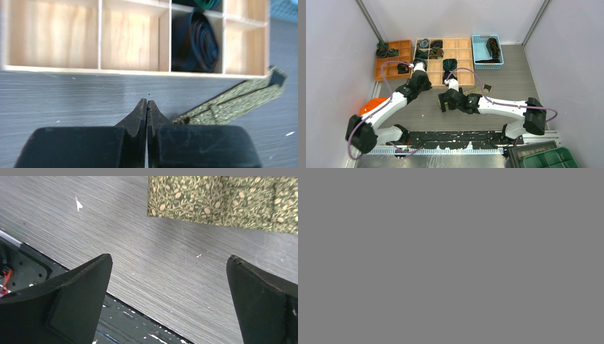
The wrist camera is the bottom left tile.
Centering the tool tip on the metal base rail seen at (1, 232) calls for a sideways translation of 280 mm to the left.
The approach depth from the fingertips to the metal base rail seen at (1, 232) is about 134 mm.
